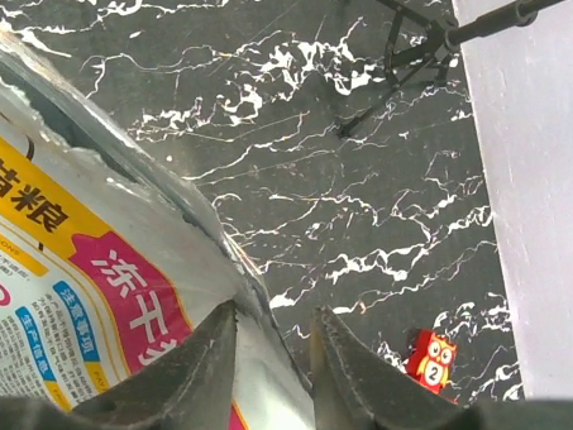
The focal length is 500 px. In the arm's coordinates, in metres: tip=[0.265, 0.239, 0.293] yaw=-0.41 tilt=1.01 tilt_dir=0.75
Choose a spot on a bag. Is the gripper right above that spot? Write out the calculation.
Bag: at (44, 262)
Spot straight below the gripper: (83, 281)
Error right in the image ≈ -0.055 m
Error up in the image ≈ 0.015 m
Image right, in the arm's axes = (cos(yaw), sin(yaw)) = (cos(-0.41), sin(-0.41)) = (0.917, -0.399)
Image up, in the arm's axes = (-sin(yaw), cos(yaw)) = (0.399, 0.917)
Move = error right × image right + error up × image up = -0.055 × (0.917, -0.399) + 0.015 × (0.399, 0.917) = (-0.044, 0.036) m
Goal = tip + move = (0.265, 0.239) + (-0.044, 0.036) = (0.221, 0.275) m
Distance to move = √((-0.044)² + 0.036²) = 0.057 m
Lined up (within 0.02 m)? 0.057 ≥ 0.02, so no
